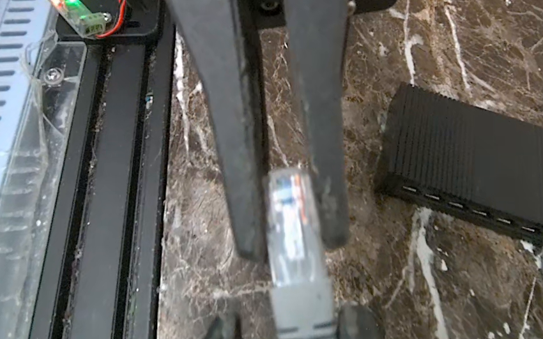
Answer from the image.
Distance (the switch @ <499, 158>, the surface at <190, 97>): 203 mm
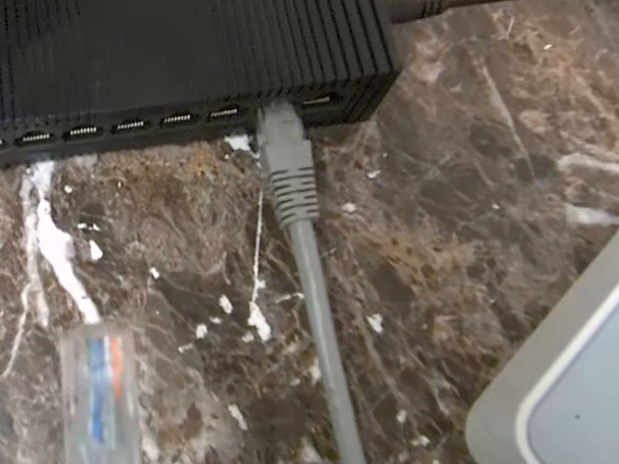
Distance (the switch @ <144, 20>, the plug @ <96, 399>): 116 mm
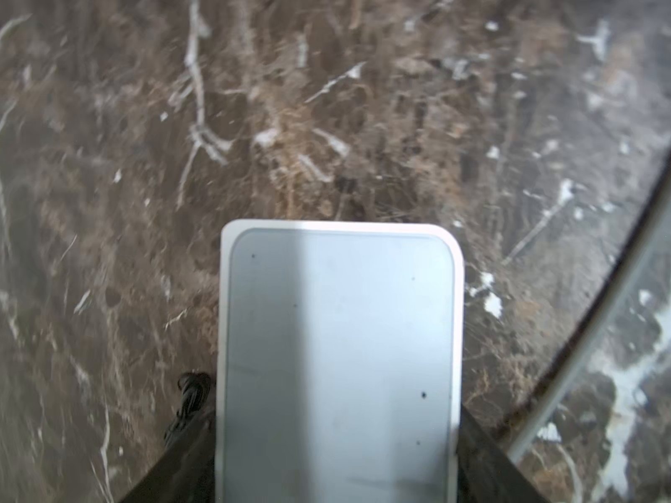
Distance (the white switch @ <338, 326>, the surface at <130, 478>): 56 mm
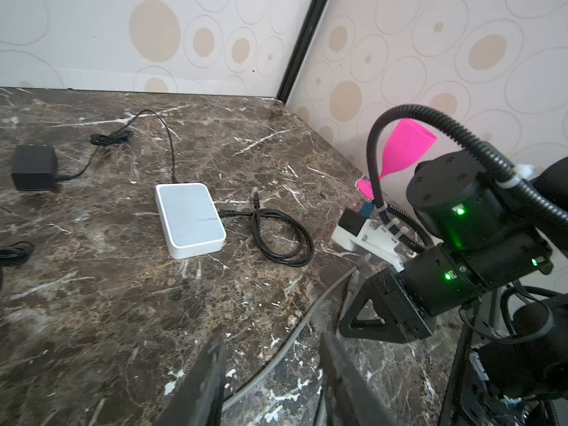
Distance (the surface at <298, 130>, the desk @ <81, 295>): 592 mm
